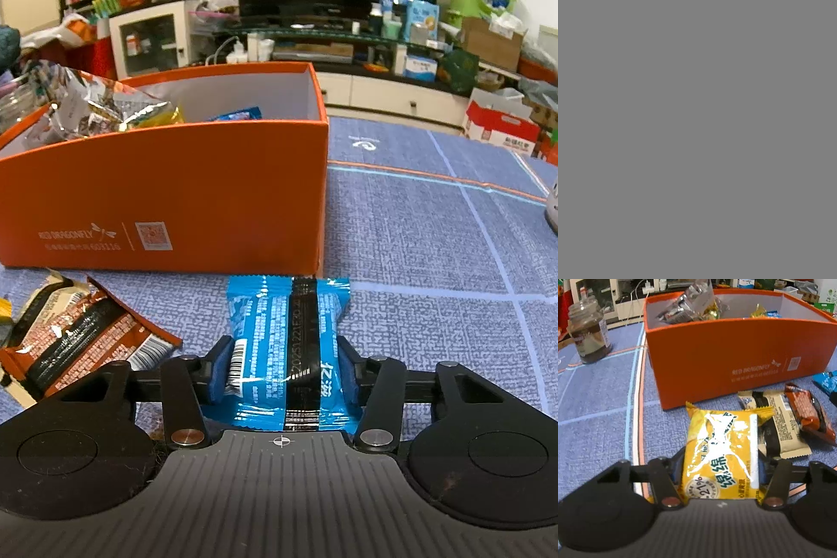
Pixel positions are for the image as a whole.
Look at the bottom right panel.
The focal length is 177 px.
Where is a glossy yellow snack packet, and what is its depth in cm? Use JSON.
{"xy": [721, 456], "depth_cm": 11.7}
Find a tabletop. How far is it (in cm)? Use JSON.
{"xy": [587, 421], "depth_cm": 18.8}
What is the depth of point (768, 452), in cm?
16.2
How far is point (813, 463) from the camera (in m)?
0.090
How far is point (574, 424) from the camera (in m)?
0.180
